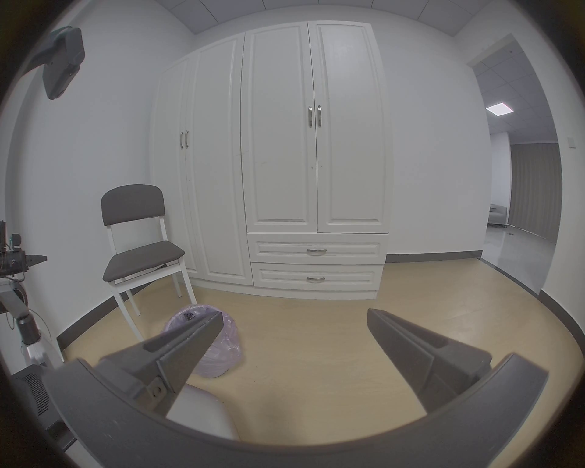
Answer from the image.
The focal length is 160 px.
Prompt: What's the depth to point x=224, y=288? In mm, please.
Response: 1060 mm

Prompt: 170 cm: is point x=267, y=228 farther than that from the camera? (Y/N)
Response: N

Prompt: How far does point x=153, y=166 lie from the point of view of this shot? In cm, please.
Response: 86.6 cm

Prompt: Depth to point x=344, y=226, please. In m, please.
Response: 0.804 m

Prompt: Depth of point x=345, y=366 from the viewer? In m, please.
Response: 0.516 m

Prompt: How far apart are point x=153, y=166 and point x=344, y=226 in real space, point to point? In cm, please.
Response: 137.0 cm

